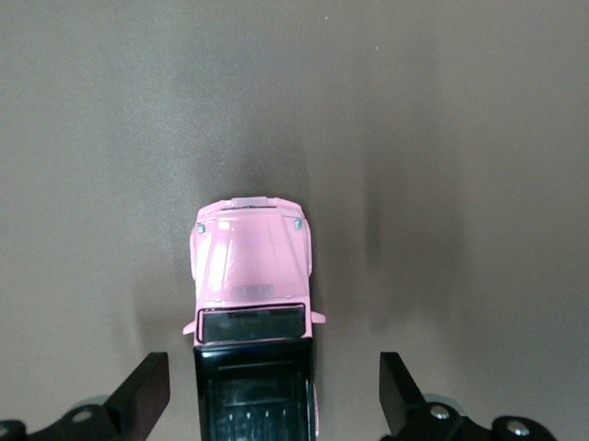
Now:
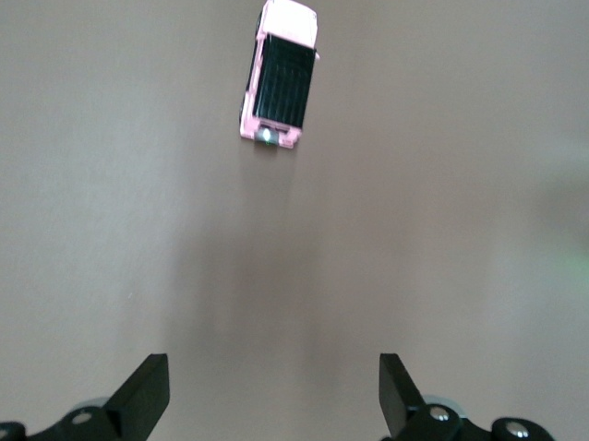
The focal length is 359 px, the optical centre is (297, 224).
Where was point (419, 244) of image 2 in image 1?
out of view
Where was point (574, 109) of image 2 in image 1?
out of view
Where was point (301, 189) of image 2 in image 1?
[361, 315]
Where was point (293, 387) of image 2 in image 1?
out of view
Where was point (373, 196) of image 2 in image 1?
[506, 280]
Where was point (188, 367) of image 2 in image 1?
out of view
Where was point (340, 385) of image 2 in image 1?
out of view
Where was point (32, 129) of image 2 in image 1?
out of view
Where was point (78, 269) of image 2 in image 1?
out of view
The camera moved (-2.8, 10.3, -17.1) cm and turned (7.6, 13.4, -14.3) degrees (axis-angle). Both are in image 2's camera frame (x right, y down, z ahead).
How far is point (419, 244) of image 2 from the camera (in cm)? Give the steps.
Same point in image 1: out of view, so can't triangulate
Depth by eye ≈ 38.5 cm
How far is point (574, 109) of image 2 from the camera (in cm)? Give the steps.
Same point in image 1: out of view, so can't triangulate
Depth by eye ≈ 45.0 cm
